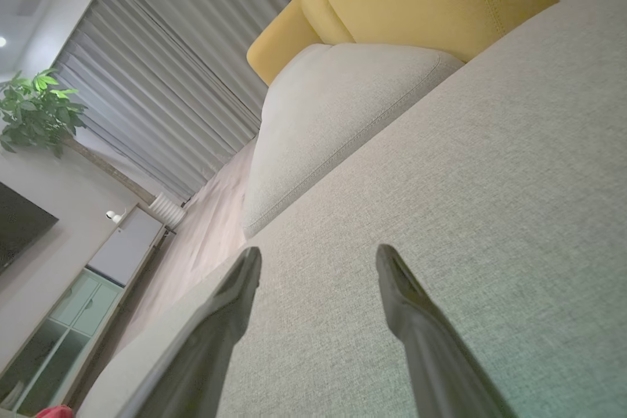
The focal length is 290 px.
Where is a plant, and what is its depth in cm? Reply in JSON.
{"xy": [36, 110], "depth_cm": 248.0}
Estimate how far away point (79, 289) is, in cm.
196.5
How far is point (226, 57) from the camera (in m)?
3.152
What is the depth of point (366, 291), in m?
0.199
